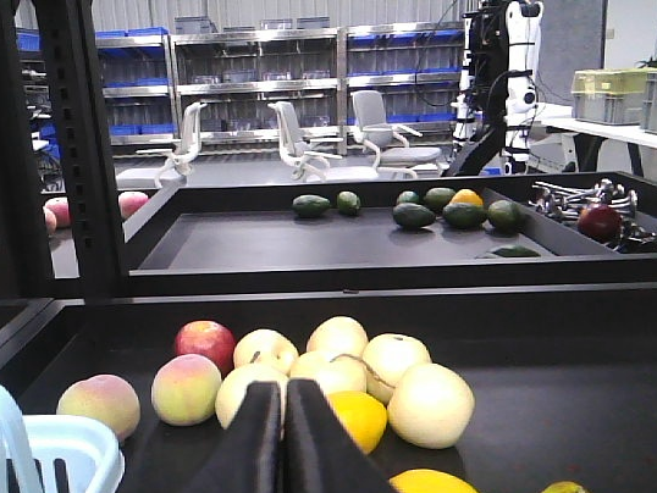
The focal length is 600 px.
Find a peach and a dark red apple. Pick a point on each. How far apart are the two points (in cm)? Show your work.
Peach: at (103, 397), depth ~ 59.9 cm
Dark red apple: at (600, 222), depth ~ 116.7 cm
Gap across the image ~ 82.1 cm
Depth gap = 116.7 - 59.9 = 56.8 cm
Distance = sqrt(gap across the image**2 + depth gap**2) = sqrt(82.1**2 + 56.8**2) = 99.8 cm
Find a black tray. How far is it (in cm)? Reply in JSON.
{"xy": [564, 365], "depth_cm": 74.3}
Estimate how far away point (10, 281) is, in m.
0.86
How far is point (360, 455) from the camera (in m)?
0.09
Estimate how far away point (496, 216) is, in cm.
130.3
